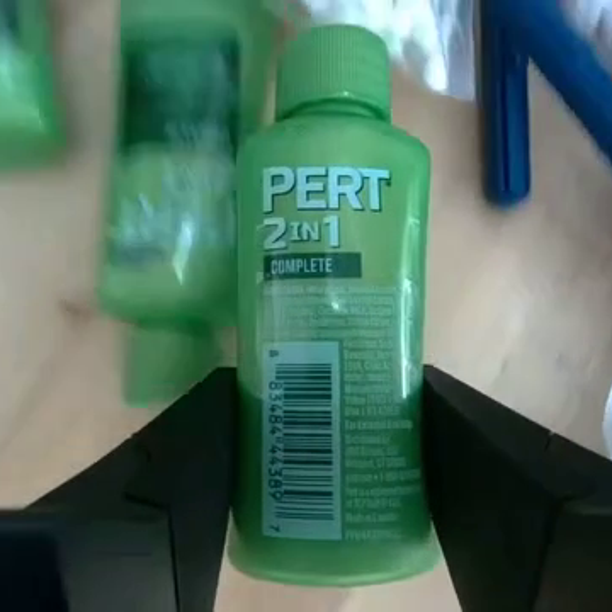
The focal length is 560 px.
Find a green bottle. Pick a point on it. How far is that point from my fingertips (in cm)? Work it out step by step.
Where the fingertips would meet: pixel (334, 398), depth ≈ 10.9 cm
Green bottle: pixel (335, 170), depth ≈ 9.1 cm
Ahead = object depth − fingertip depth = 9.1 − 10.9 = -1.8 cm
Right of the fingertips ≈ -0.2 cm
Down from the fingertips ≈ -4.0 cm
Distance = √(ahead² + right² + down²) = √((-1.8)² + (-0.2)² + (-4.0)²) = 4.4 cm
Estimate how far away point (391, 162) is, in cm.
9.3
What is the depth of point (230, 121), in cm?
11.8
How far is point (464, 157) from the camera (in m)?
0.151
